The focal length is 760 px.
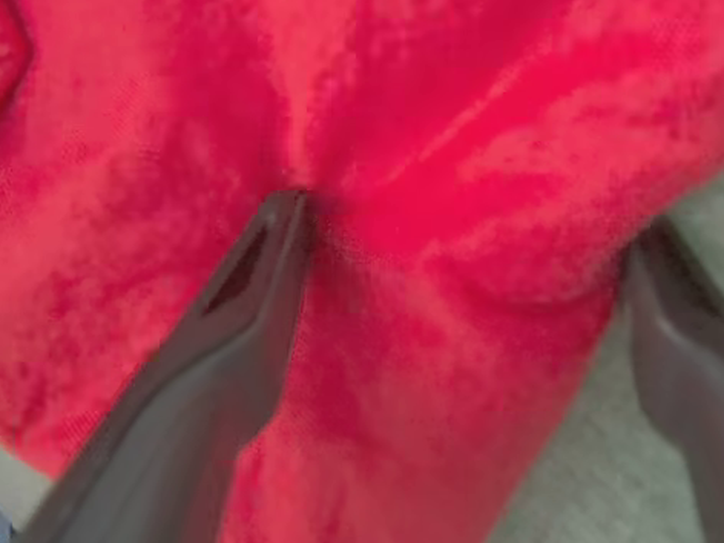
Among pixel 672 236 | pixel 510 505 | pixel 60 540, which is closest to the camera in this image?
pixel 60 540

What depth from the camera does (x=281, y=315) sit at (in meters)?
0.092

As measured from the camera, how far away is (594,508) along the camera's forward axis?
10.4 centimetres

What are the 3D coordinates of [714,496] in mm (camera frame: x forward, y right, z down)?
(72, 34, 22)

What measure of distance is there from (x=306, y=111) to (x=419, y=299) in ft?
0.104

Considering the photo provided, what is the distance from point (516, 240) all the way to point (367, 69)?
0.102 feet

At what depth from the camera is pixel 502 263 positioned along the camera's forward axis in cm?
9.1

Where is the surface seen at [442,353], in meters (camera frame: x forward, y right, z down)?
(0.100, 0.011, 0.010)

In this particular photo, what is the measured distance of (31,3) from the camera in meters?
0.136

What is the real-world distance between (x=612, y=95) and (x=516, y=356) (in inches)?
1.38

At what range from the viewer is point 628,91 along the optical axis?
8.2cm

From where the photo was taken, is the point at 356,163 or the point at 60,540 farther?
the point at 356,163

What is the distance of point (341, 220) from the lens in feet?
0.360

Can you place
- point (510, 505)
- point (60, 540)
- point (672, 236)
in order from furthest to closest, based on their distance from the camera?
point (510, 505) → point (672, 236) → point (60, 540)

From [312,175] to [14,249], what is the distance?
66 millimetres

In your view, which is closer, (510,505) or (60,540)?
(60,540)

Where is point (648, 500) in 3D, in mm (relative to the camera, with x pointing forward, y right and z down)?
(100, 38, 30)

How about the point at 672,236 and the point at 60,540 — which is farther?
the point at 672,236

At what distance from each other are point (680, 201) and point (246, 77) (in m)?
0.066

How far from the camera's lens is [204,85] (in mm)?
116

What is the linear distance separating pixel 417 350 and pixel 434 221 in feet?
0.058

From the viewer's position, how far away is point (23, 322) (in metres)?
0.147

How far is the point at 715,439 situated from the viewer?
72mm
